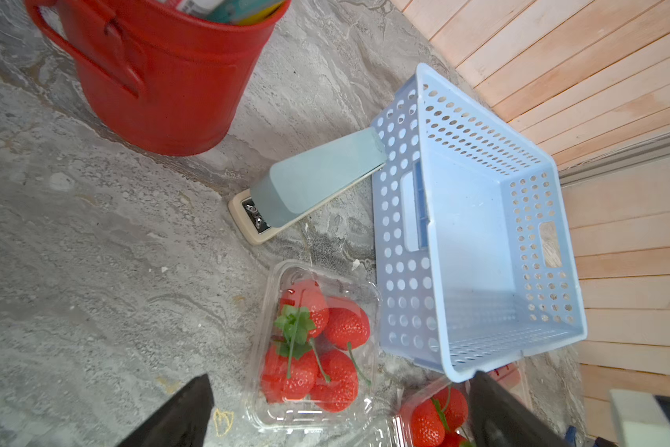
Q1. How far is the pale stapler laterally from where the fingertips are, in inches?
A1. Left 0.6 inches.

Q2. Is it a move to the right to line the TCP up with the red pencil cup? (Y/N)
A2. N.

Q3. Does the TCP fall short of the pale stapler after 2.7 inches along its heading? (Y/N)
A3. Y.

Q4. From the tips of the fingers, how far forward along the approach axis is the red pencil cup, in inches?
A4. About 3.0 inches.

